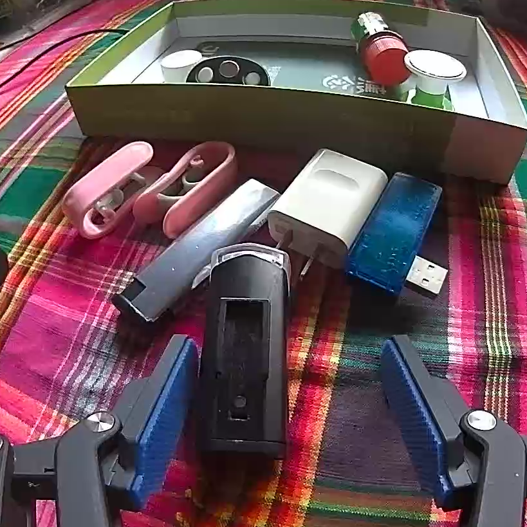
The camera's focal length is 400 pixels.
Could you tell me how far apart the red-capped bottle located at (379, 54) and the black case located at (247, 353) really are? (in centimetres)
18.5
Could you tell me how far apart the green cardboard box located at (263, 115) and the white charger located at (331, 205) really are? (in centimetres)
6.2
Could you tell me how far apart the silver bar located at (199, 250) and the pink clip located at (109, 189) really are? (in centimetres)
4.8
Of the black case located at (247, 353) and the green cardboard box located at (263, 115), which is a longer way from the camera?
green cardboard box
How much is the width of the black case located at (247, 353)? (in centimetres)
2.4
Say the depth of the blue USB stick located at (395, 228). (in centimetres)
13.9
